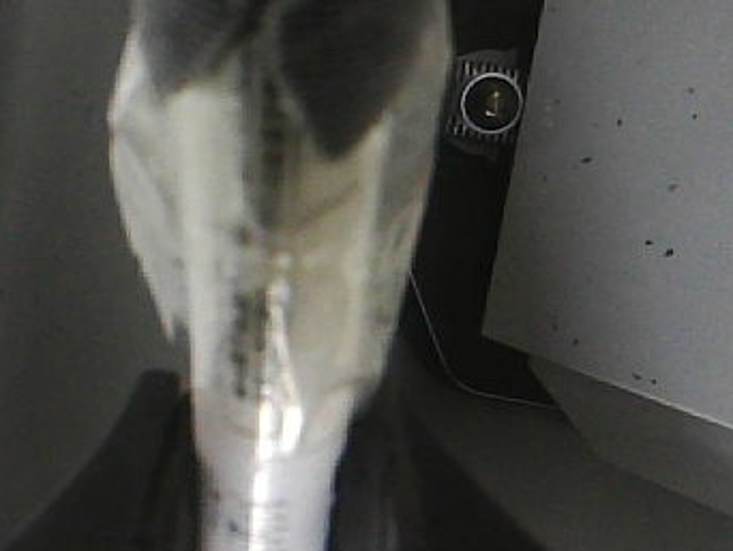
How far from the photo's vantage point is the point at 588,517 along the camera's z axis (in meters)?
1.026

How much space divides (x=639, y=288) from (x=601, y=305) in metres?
0.041

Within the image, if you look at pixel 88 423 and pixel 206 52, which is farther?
pixel 88 423

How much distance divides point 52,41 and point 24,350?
0.310 metres

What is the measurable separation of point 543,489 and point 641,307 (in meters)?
0.419

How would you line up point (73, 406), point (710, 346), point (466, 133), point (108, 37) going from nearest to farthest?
point (710, 346) → point (466, 133) → point (108, 37) → point (73, 406)

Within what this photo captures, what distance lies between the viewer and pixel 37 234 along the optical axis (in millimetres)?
1021

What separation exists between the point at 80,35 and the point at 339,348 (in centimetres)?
96.2

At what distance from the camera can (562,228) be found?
74.2 cm

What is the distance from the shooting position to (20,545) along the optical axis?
0.269 ft

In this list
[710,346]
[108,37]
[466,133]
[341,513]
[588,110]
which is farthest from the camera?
[108,37]

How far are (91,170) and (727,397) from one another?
25.80 inches

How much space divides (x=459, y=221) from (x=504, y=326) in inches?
4.56

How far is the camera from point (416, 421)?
0.354ft

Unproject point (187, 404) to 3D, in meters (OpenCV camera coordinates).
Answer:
(-0.019, 0.014, 0.111)

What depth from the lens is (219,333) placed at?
91 millimetres

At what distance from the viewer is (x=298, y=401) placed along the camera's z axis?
0.096m

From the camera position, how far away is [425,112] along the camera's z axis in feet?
0.274

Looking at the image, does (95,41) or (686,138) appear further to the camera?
(95,41)

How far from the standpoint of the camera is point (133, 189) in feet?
0.284

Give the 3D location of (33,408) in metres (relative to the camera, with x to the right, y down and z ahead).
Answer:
(-0.338, 0.135, 1.054)

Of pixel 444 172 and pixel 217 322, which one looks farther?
pixel 444 172

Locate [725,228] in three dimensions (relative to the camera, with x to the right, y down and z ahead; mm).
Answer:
(190, -26, 582)
